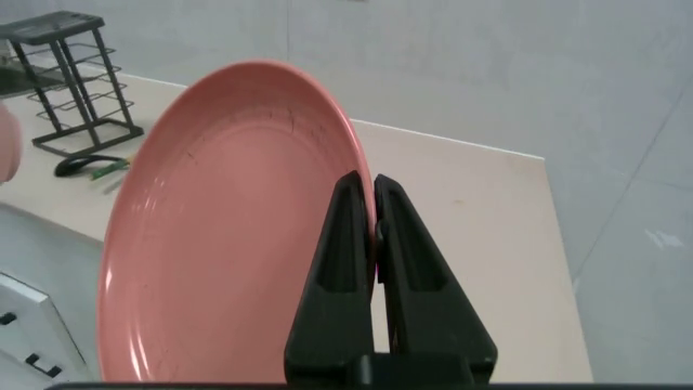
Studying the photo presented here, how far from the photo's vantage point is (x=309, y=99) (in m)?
0.143

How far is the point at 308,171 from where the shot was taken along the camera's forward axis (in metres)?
0.149

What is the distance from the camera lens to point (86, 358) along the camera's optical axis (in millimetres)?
793

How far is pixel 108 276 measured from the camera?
18.2 cm

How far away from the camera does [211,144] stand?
7.12 inches

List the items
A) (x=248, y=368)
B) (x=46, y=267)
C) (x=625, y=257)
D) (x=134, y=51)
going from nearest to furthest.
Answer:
(x=248, y=368), (x=46, y=267), (x=625, y=257), (x=134, y=51)

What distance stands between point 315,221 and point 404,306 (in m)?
0.074

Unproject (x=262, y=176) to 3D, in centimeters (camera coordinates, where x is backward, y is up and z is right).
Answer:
(-16.4, 0.9, -3.7)

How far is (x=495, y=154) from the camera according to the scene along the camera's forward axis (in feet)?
2.414

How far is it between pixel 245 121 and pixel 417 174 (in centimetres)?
49.8

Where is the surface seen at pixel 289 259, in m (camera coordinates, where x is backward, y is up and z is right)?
(-0.150, -0.027, -0.022)

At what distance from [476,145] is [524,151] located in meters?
0.103

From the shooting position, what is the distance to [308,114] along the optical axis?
0.484 ft

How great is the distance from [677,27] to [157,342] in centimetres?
82.8

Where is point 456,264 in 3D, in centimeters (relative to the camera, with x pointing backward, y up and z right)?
(-43.3, -8.5, 14.1)

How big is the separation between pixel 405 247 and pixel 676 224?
93.1 cm

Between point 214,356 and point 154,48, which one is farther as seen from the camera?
point 154,48

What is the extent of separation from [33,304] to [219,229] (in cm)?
75.5

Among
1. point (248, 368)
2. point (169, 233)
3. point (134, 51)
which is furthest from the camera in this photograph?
point (134, 51)

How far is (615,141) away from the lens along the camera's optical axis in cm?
68.6

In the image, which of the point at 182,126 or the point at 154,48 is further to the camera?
the point at 154,48

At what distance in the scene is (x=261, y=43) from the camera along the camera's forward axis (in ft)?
2.832

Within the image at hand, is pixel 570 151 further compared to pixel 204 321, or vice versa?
pixel 570 151
